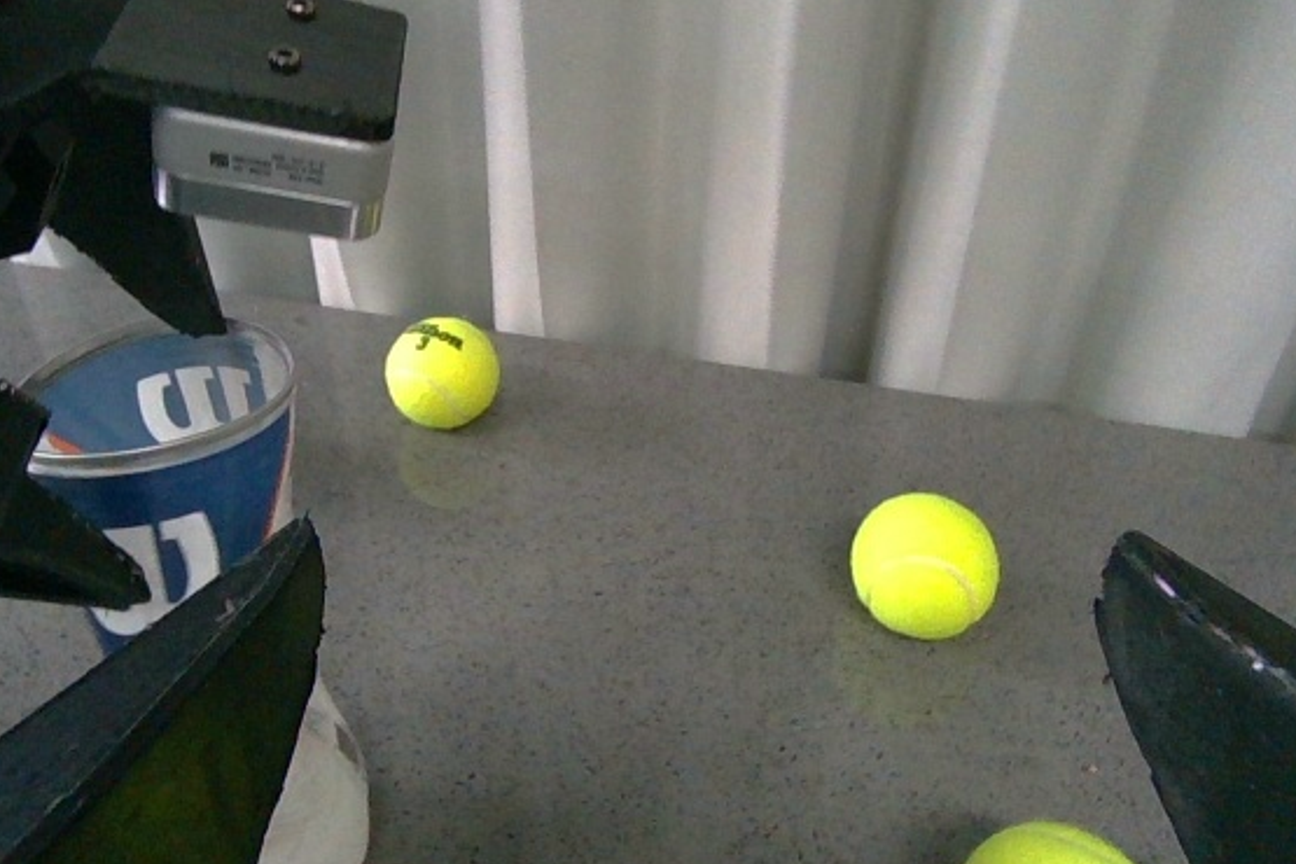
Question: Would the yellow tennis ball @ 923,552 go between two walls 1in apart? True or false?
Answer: false

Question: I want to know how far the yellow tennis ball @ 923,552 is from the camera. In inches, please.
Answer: about 16.6in

